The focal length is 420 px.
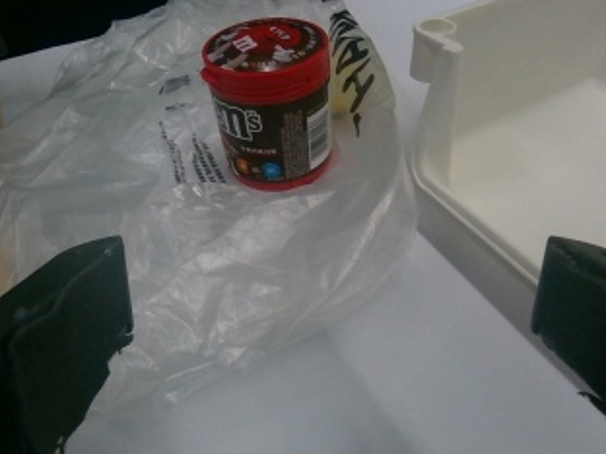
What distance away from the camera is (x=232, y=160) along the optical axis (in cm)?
24.2

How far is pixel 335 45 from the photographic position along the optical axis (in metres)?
0.276

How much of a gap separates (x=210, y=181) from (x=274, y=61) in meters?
0.088

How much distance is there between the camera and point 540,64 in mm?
257

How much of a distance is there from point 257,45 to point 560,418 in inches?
7.95

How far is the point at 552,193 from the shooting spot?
22.9 centimetres

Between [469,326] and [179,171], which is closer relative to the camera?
[469,326]

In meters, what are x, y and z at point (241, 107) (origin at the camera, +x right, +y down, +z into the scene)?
(-0.030, -0.058, 0.205)

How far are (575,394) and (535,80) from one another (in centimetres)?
19.1

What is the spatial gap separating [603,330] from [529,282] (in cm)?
10.5

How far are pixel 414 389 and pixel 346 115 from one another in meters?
0.161

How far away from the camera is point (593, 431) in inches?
6.00

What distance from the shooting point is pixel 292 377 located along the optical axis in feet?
0.558

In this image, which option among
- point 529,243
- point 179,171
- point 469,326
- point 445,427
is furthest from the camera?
point 179,171

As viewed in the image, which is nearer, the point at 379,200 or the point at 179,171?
the point at 379,200

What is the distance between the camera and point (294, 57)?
196 millimetres

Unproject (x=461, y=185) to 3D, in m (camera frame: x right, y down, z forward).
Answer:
(0.088, -0.023, 0.236)

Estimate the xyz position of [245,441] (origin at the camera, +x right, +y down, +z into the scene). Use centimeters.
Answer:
(-2.1, 7.9, 15.4)

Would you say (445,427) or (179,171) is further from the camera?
(179,171)

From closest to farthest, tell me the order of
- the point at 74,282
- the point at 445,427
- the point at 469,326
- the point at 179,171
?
the point at 74,282 → the point at 445,427 → the point at 469,326 → the point at 179,171

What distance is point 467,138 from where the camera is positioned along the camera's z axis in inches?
10.30

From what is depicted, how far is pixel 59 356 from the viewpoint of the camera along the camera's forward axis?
62mm

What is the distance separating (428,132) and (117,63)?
0.776 feet
